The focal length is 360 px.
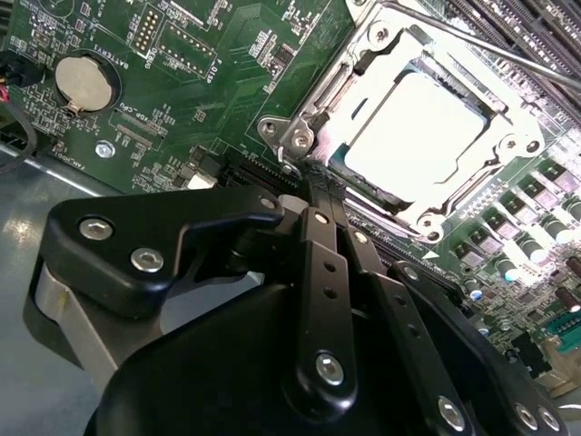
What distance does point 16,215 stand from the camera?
0.458 ft

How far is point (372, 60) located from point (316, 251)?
74 millimetres

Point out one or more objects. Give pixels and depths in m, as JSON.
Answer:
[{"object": "thin locking lever", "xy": [508, 56], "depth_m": 0.128}, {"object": "coin battery", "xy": [83, 81], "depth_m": 0.130}, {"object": "silver cpu cover", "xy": [338, 86], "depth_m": 0.131}]

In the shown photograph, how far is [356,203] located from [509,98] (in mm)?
72

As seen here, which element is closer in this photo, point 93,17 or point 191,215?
point 191,215

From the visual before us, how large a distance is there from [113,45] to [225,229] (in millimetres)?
85

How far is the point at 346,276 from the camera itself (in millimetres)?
92

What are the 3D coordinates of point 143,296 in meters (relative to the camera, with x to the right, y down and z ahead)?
(-0.027, 0.015, 0.068)

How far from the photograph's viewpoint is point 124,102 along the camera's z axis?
14.0cm

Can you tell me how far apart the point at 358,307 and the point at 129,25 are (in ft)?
0.398

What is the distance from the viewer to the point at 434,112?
0.432ft

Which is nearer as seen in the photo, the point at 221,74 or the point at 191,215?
the point at 191,215

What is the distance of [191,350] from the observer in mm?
62

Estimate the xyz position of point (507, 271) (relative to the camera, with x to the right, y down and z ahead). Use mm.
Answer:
(107, 27, 175)

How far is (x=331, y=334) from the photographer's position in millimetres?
70

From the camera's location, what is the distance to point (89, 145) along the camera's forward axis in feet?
0.490

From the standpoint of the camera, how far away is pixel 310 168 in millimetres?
152
